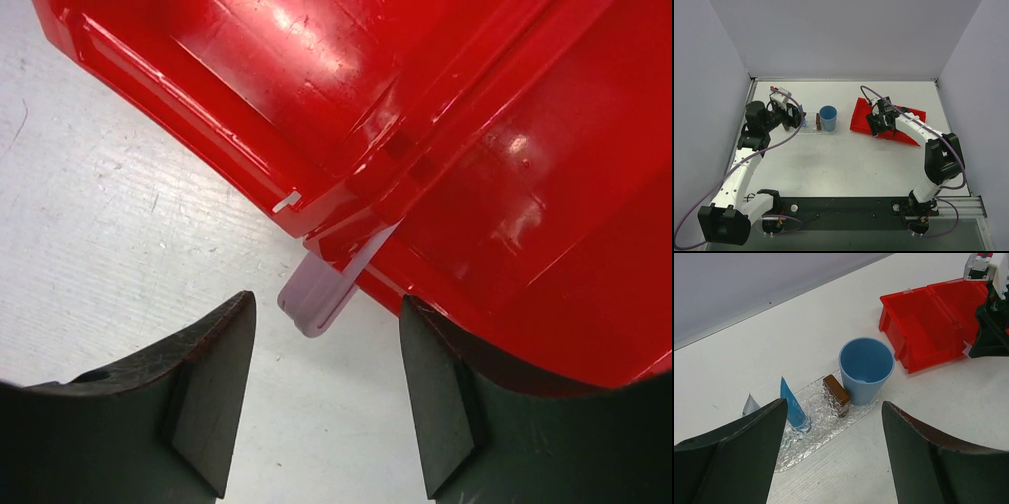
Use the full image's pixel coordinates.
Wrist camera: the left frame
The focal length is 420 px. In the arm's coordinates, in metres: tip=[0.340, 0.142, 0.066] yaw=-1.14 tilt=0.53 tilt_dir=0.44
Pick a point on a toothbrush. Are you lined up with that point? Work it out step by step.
Toothbrush: pixel (315, 299)
Spot straight below the gripper: (325, 299)
Gap right in the image ~ -0.004 m
Gap up in the image ~ -0.001 m
Image right, in the arm's axes = (cos(yaw), sin(yaw)) = (cos(-1.14), sin(-1.14)) = (0.418, -0.909)
Image up, in the arm's axes = (-sin(yaw), cos(yaw)) = (0.909, 0.418)
Move = gap right * image right + gap up * image up = -0.004 * (0.418, -0.909) + (-0.001) * (0.909, 0.418) = (-0.003, 0.003) m
New position = tip + move = (0.340, 0.142) + (-0.003, 0.003) = (0.337, 0.145) m
Length of the move = sqrt((-0.003)**2 + 0.003**2) = 0.004 m
Lined up (within 0.02 m)? 0.004 < 0.02, so yes
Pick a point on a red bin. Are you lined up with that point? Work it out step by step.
Red bin: pixel (472, 127)
Spot straight below the gripper: (325, 299)
Gap right in the image ~ 0.040 m
Gap up in the image ~ 0.062 m
Image right, in the arm's axes = (cos(yaw), sin(yaw)) = (cos(-1.14), sin(-1.14)) = (0.418, -0.909)
Image up, in the arm's axes = (-sin(yaw), cos(yaw)) = (0.909, 0.418)
Move = gap right * image right + gap up * image up = 0.040 * (0.418, -0.909) + 0.062 * (0.909, 0.418) = (0.073, -0.010) m
New position = tip + move = (0.340, 0.142) + (0.073, -0.010) = (0.413, 0.132) m
Length of the move = sqrt(0.073**2 + (-0.010)**2) = 0.074 m
Lined up (within 0.02 m)? 0.074 >= 0.02, so no
